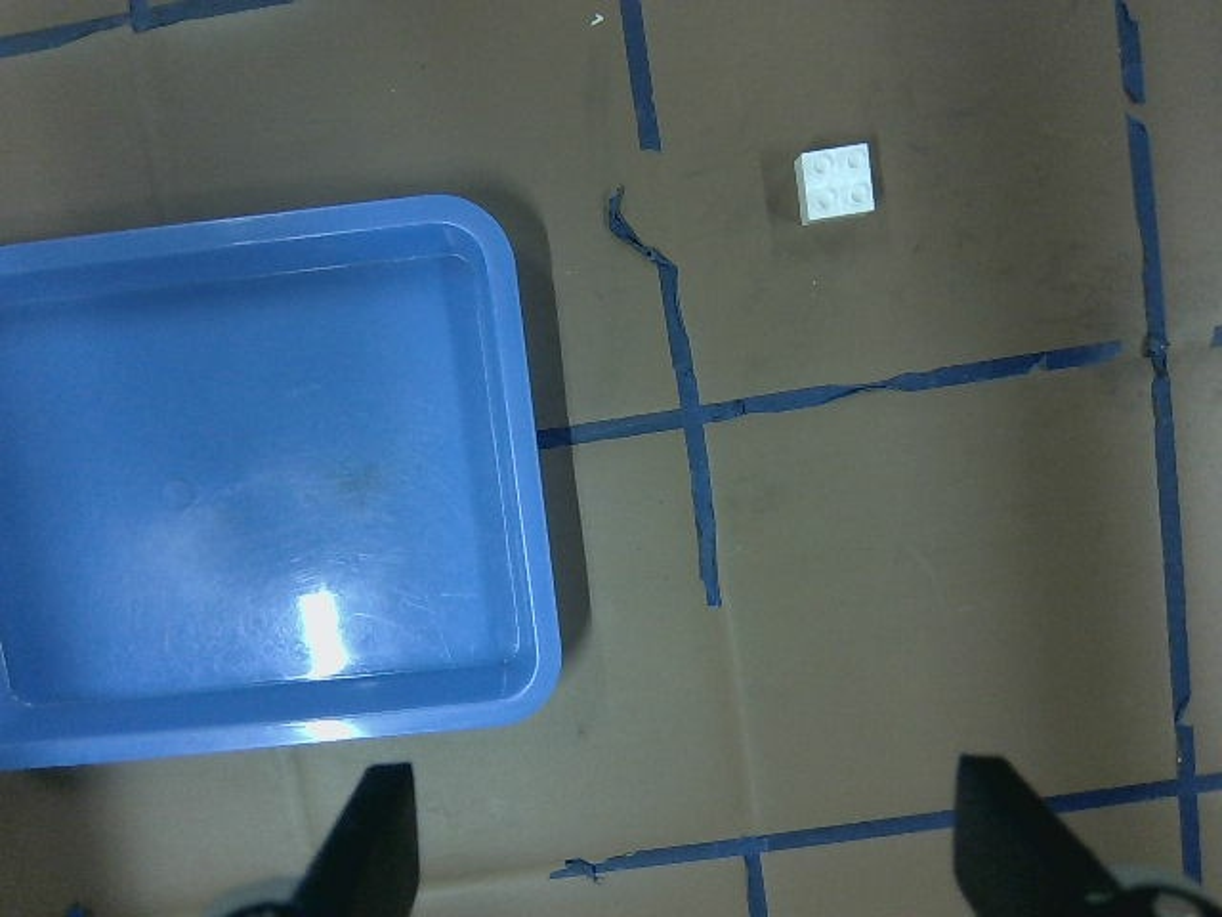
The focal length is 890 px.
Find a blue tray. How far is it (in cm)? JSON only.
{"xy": [273, 533], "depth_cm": 47.3}
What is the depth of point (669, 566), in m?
0.471
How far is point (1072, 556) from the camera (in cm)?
46.6
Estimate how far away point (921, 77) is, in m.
0.436
